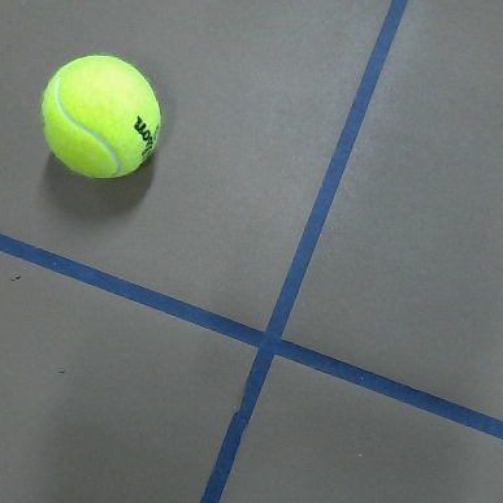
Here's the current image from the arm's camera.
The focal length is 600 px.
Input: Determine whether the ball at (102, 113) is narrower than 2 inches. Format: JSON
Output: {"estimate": false}
